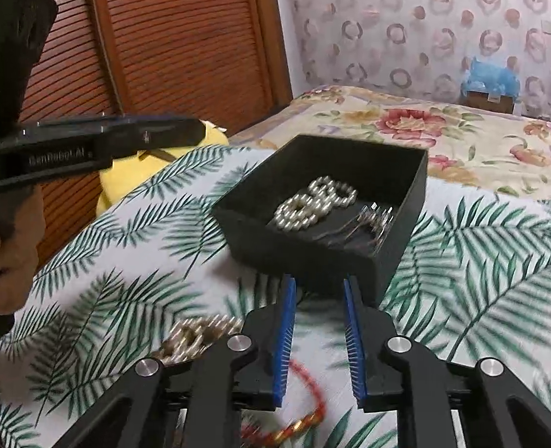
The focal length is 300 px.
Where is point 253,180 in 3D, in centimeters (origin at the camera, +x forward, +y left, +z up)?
(24.9, 1.8, 3.6)

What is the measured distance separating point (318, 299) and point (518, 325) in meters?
0.140

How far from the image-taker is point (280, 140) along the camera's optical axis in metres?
0.997

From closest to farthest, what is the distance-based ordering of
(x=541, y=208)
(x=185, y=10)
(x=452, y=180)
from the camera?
1. (x=541, y=208)
2. (x=452, y=180)
3. (x=185, y=10)

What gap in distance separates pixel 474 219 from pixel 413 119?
3.208 feet

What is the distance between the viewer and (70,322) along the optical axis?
0.775 feet

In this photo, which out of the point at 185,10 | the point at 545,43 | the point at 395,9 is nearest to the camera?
the point at 185,10

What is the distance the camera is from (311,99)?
4.224 feet

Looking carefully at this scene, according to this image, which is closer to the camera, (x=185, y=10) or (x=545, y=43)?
(x=185, y=10)

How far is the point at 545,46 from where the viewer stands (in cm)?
100.5

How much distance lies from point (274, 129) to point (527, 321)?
39.58 inches

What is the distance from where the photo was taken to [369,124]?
3.517 feet

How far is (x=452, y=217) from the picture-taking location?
0.749ft

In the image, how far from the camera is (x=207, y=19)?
3.050 ft

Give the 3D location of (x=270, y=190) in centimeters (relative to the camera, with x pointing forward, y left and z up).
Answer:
(27.0, 0.5, 3.0)

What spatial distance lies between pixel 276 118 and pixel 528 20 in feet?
5.395

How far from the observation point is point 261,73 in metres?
1.255

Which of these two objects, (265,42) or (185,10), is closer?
(185,10)

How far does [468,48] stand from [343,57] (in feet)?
2.925

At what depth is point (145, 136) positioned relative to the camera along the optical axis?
0.145 m

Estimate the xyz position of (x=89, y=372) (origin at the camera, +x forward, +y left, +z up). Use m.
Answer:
(0.190, 0.155, -0.120)

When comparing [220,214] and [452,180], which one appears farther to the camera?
[452,180]

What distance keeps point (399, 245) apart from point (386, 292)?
0.110 ft
